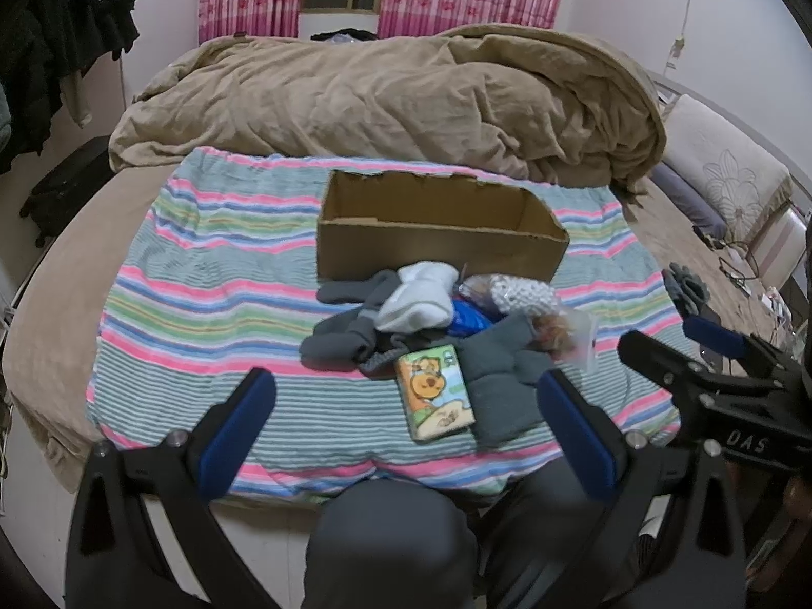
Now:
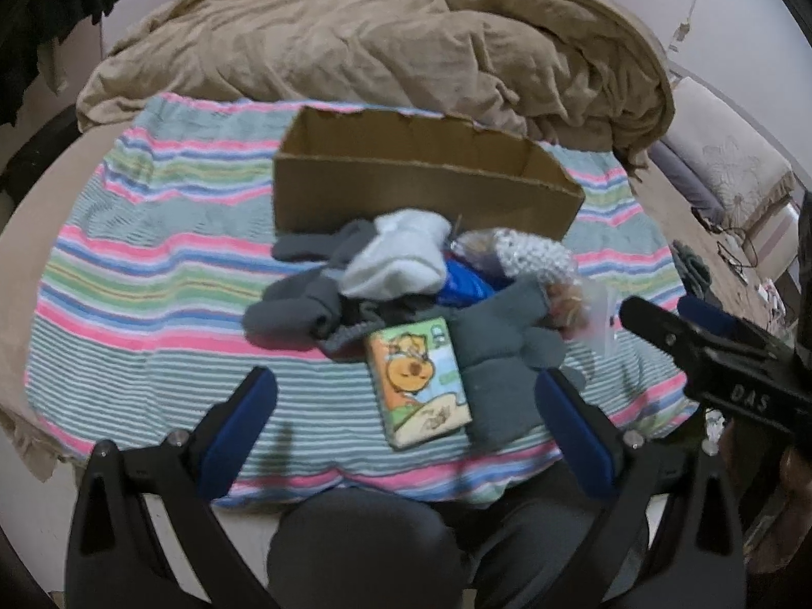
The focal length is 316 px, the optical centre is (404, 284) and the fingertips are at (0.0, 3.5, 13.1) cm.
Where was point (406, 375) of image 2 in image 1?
[425, 386]
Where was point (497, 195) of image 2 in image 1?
[495, 246]
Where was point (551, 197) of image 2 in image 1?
[539, 244]
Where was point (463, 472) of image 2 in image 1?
[471, 465]
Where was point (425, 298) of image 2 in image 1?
[438, 331]
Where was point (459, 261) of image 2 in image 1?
[465, 301]
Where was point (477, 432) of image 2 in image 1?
[480, 432]
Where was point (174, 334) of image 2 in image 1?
[238, 360]
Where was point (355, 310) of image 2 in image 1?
[387, 340]
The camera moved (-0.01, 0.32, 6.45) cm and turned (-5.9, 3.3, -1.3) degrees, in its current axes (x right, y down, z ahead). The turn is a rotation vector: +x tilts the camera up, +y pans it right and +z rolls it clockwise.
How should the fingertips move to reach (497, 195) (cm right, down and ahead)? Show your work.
In image 1: (495, 246)
Lens distortion: too large to triangulate
Estimated depth ≈ 22.4 cm
Right of the camera ≈ 7.0 cm
Down from the camera ≈ -6.7 cm
From the fingertips = (right, down, depth) − fingertips = (7.0, -6.7, 22.4) − (0.0, 3.5, 13.1) = (7.0, -10.2, 9.3) cm
Is that point where the fingertips would close? no
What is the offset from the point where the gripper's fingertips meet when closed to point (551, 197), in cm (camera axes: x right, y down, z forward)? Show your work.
In image 1: (539, 244)
Lens distortion: too large to triangulate
Estimated depth ≈ 22.7 cm
Right of the camera ≈ 11.8 cm
Down from the camera ≈ -7.0 cm
From the fingertips = (right, down, depth) − fingertips = (11.8, -7.0, 22.7) − (0.0, 3.5, 13.1) = (11.8, -10.5, 9.6) cm
Is that point where the fingertips would close? no
